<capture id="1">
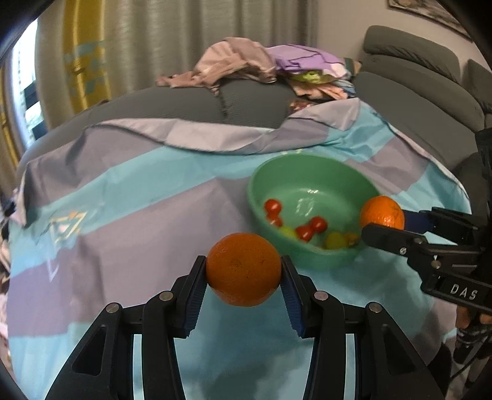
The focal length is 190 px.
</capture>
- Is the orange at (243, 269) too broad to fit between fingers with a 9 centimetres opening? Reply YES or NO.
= NO
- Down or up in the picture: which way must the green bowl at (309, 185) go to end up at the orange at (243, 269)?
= down
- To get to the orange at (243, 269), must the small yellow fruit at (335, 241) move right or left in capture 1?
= left
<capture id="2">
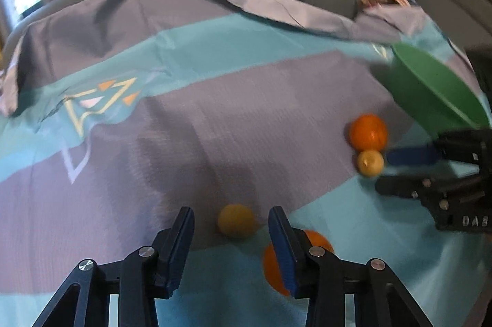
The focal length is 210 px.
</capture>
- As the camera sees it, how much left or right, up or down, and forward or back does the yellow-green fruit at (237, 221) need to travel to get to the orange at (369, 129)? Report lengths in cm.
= right by 12.8, up by 6.9, forward by 3.5
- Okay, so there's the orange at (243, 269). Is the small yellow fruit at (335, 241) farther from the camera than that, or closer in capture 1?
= farther
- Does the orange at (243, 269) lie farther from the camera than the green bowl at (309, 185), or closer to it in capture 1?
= closer
